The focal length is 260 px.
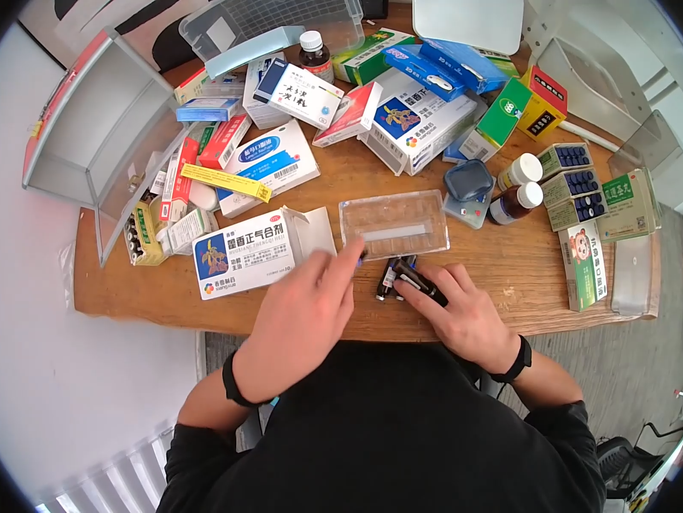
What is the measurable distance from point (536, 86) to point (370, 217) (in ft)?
1.13

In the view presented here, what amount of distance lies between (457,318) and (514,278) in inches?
5.83

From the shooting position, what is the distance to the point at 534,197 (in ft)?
0.79

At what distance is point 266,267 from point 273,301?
9.6cm

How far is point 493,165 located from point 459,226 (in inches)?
4.87

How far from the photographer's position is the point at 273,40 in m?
0.26

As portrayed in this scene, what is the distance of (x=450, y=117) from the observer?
293 mm

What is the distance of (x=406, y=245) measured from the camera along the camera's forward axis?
0.34 metres

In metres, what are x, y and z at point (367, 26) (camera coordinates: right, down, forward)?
(0.055, -0.488, 0.396)

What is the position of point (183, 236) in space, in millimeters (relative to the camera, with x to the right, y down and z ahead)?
(-236, -29, 339)

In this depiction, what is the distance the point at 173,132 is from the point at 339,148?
1.142ft

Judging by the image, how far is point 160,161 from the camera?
1.065ft

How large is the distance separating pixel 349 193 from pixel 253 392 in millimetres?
279

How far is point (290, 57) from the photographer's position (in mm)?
327

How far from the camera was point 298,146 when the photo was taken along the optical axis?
1.143ft

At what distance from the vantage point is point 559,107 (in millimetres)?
245

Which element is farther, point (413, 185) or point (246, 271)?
point (413, 185)

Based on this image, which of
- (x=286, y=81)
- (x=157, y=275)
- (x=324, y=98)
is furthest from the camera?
(x=157, y=275)

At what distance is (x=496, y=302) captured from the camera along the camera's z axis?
1.102ft

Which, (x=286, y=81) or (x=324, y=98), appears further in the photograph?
(x=324, y=98)

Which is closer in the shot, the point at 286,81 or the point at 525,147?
the point at 286,81

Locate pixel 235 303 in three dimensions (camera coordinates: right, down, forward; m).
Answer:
(-0.159, 0.071, 0.366)

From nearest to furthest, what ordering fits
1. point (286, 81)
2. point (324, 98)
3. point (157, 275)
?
1. point (286, 81)
2. point (324, 98)
3. point (157, 275)
